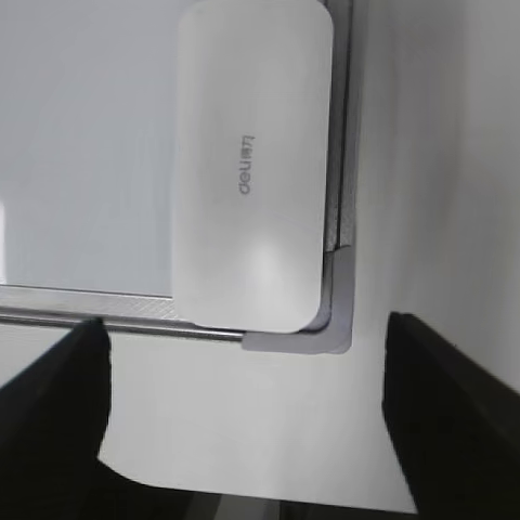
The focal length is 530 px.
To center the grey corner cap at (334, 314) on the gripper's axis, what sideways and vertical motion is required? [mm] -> It's 40 mm right and 49 mm down in the gripper's frame.
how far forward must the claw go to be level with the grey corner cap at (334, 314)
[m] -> Roughly 0.092 m ahead of the tips.
